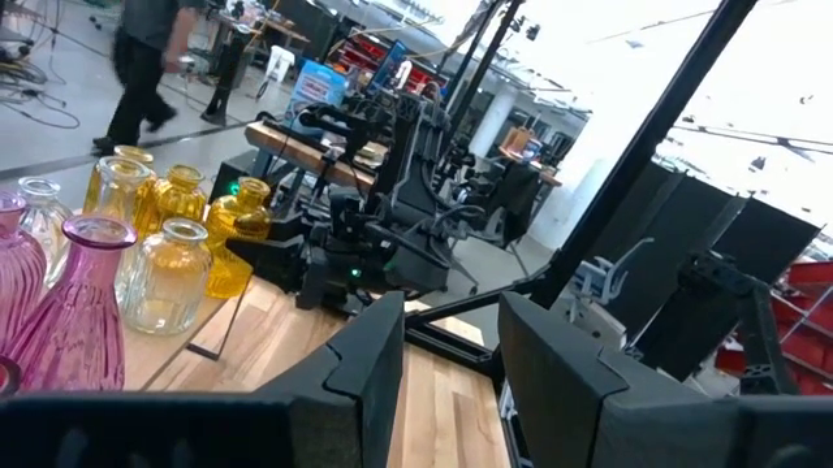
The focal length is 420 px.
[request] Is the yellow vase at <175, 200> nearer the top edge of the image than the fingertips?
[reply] Yes.
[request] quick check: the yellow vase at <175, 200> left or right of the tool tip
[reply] My answer: left.
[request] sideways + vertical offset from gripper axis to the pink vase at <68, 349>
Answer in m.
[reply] To line the gripper up with the pink vase at <68, 349> in its own frame, it should move 0.209 m to the left and 0.085 m down.
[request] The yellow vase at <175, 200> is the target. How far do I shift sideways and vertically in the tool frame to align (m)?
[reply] Move 0.249 m to the left and 0.050 m down.
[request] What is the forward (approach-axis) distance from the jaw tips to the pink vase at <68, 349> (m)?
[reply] 0.103 m or so.
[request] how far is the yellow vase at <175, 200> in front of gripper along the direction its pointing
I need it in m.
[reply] 0.298 m in the pointing direction.
